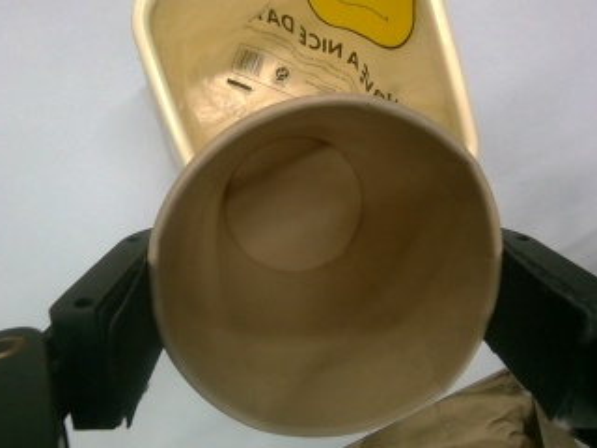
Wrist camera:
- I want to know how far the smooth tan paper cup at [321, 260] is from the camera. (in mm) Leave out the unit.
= 145
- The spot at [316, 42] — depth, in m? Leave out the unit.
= 0.27
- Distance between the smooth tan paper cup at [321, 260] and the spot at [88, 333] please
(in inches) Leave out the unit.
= 4
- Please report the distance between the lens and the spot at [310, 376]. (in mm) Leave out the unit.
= 91
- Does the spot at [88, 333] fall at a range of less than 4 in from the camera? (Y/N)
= Y
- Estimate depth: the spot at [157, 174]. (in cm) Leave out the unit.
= 33
